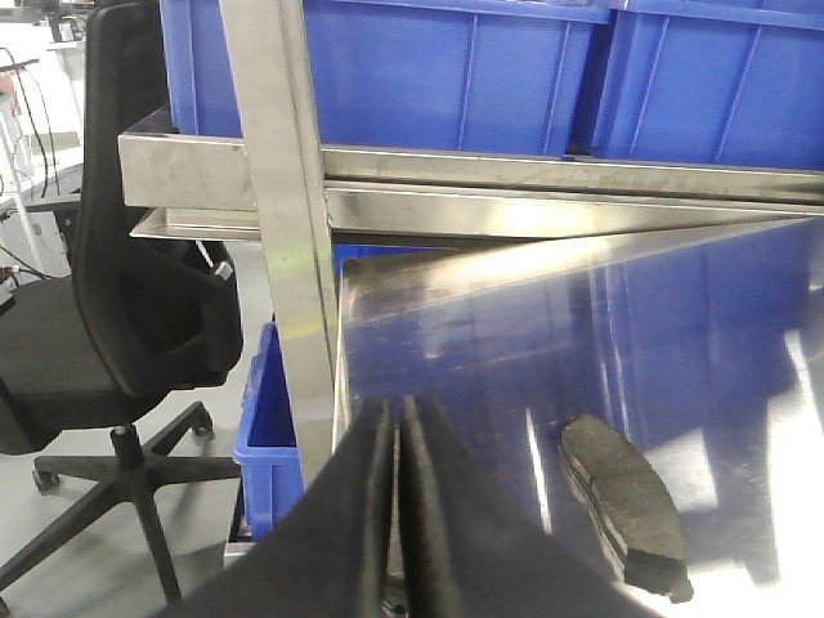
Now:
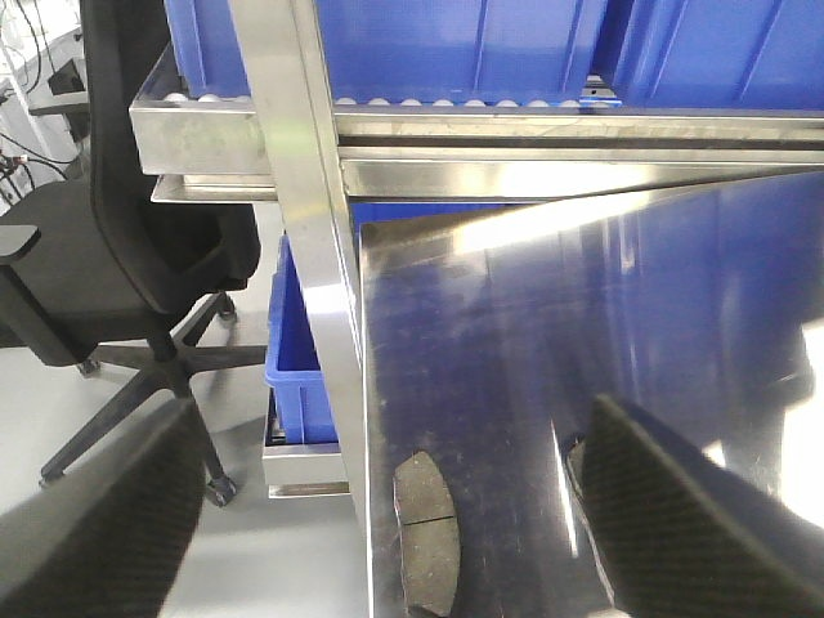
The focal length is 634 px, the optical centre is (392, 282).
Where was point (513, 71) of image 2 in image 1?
[495, 132]
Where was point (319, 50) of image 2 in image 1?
[308, 73]
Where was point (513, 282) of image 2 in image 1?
[498, 301]
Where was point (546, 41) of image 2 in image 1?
[526, 105]
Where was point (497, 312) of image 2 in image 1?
[480, 323]
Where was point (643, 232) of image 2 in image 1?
[629, 265]
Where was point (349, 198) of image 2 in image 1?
[332, 232]
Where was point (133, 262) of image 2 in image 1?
[108, 337]
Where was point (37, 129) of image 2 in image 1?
[34, 245]
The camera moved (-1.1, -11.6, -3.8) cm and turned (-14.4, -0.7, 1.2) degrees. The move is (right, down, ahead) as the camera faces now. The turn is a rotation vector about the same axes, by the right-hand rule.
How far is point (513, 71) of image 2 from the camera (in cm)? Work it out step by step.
In image 1: (495, 132)
Lens distortion: small
Without the rotation = (495, 132) rotated by (14.4, 0.7, -1.2) degrees = (508, -54)
Disparity in y = -54 - 71 = -125 px
Pixels from centre = -54 - 282 = -336 px
Depth = (focal length * move down - pixels from centre * move ahead) / disparity = (634 * (-11.6) - (-336) * (-3.8)) / (-125) = (-7354.4 - 1276.8) / (-125) = -8631.2 / (-125) = 69.0 cm
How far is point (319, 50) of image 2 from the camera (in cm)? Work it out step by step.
In image 1: (308, 73)
Lens distortion: small
Without the rotation = (308, 73) rotated by (14.4, 0.7, -1.2) degrees = (299, -121)
Disparity in y = -121 - 50 = -171 px
Pixels from centre = -121 - 282 = -403 px
Depth = (focal length * move down - pixels from centre * move ahead) / disparity = (634 * (-11.6) - (-403) * (-3.8)) / (-171) = (-7354.4 - 1531.4) / (-171) = -8885.8 / (-171) = 52.0 cm
